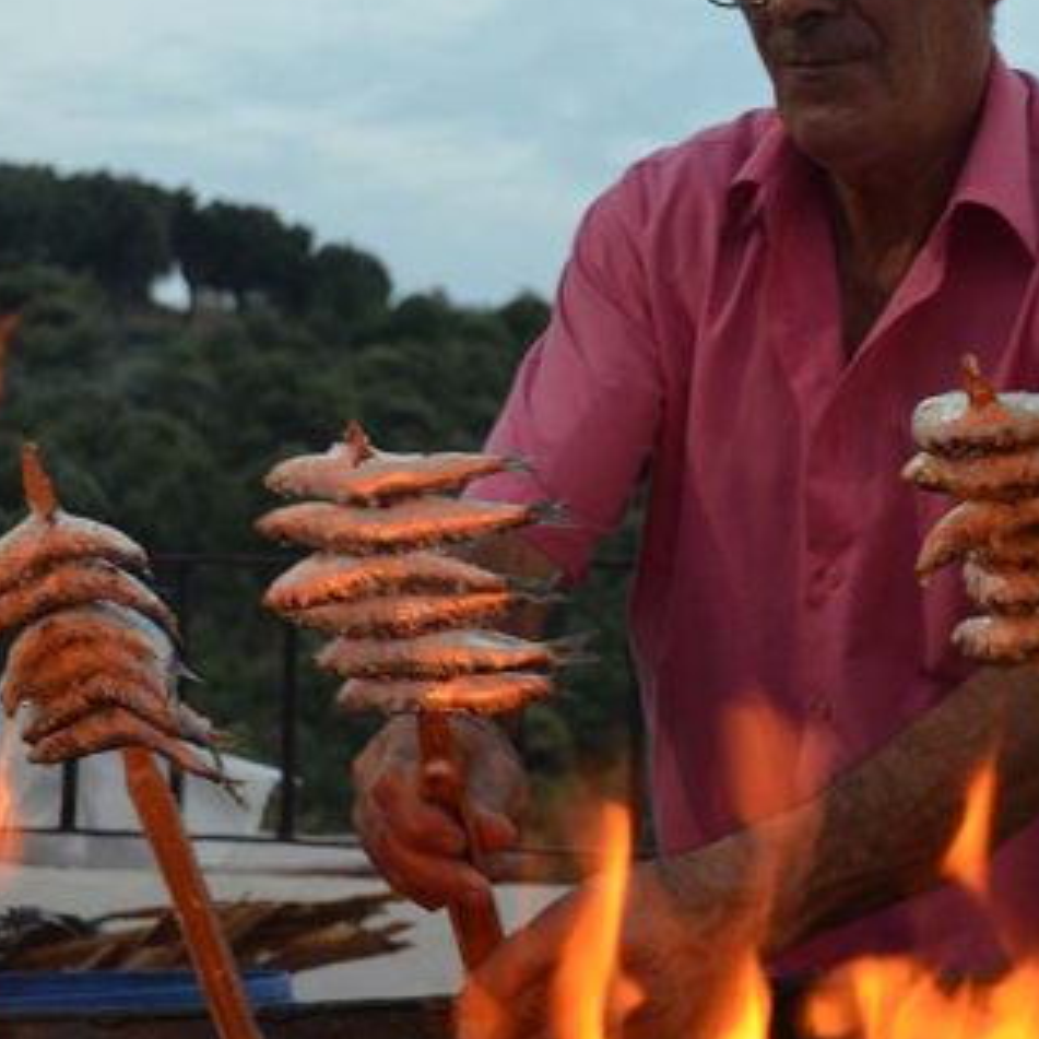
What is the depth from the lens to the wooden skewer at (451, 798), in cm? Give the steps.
Edge pixels: (426, 712), (485, 963)
Real size parallel to the image plane ≈ 22.7 cm
Apparent size = √((485 - 426)² + (963 - 712)²) = 258 px
Focal length ≈ 2590 px
Depth = focal length · real size / apparent size = 2590 · 22.7 / 258 = 227.9 cm
